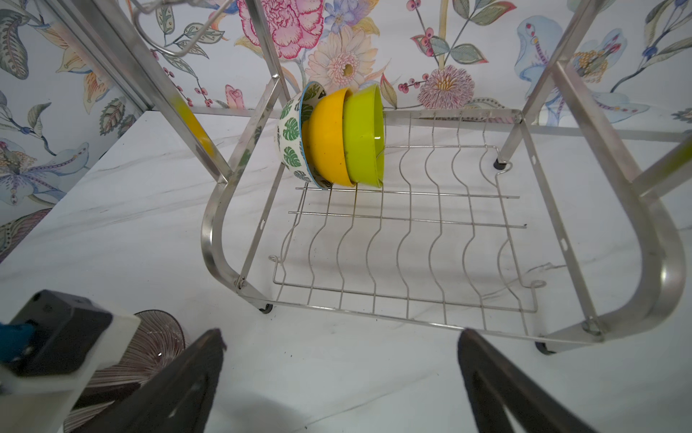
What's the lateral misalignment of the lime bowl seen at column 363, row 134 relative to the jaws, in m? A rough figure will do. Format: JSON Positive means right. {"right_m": 0.03}
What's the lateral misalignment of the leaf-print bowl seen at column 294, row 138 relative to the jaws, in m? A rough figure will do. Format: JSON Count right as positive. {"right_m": -0.04}
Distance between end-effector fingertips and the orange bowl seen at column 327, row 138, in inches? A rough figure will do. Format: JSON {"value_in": 8}
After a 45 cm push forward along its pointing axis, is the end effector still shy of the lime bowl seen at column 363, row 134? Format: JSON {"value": false}
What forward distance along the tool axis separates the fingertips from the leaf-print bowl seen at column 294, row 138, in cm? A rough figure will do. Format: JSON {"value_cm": 19}
